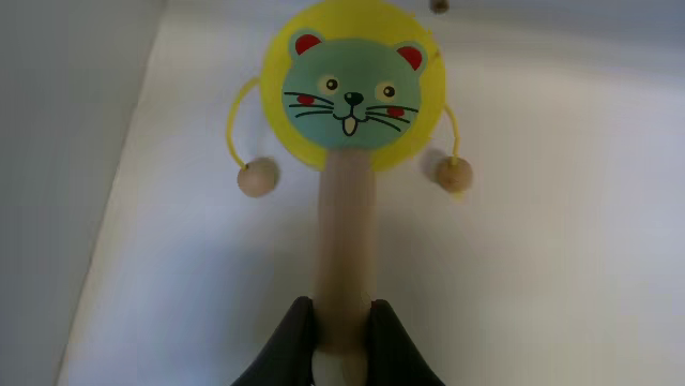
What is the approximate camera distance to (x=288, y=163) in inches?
5.13

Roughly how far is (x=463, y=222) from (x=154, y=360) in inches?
4.50

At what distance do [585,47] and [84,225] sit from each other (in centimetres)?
20.4

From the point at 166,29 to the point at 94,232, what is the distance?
8.4cm

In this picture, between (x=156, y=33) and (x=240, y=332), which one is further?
(x=156, y=33)

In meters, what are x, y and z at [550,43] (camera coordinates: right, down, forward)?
(0.089, -0.065, 0.148)

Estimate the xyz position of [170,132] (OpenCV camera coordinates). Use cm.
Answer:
(-6.4, -2.4, 13.1)

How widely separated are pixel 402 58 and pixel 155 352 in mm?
117

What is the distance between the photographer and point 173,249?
0.395 ft

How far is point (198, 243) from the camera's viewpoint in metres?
0.121

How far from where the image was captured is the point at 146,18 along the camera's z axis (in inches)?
5.36

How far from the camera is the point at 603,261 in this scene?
12.7cm

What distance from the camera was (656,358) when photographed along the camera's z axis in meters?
0.119

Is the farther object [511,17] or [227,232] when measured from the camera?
[511,17]

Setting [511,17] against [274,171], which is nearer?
[274,171]

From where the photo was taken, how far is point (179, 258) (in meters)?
0.120

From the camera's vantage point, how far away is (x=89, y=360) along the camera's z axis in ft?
0.363
